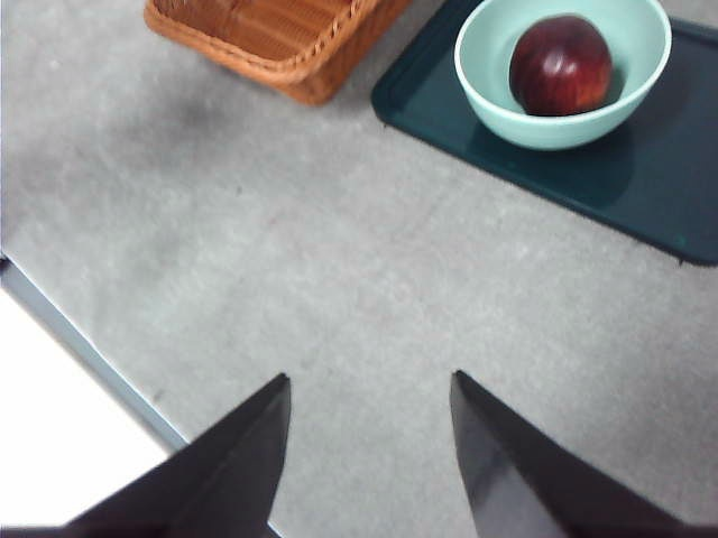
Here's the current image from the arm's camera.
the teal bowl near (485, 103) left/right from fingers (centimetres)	7 to the right
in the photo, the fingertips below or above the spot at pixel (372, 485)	above
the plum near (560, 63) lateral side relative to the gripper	right
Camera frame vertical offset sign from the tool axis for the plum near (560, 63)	up
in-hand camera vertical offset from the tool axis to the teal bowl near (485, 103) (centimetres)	5 up
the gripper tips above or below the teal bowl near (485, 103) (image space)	below
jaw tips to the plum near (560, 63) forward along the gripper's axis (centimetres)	22
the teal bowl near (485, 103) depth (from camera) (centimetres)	30
